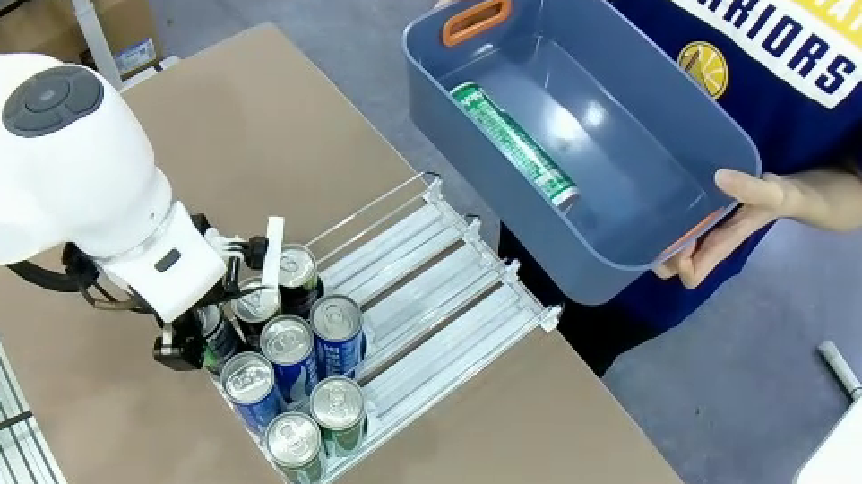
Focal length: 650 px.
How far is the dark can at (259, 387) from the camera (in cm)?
61.0
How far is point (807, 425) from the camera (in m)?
1.74
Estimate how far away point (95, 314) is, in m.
0.76
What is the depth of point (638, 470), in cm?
72.8
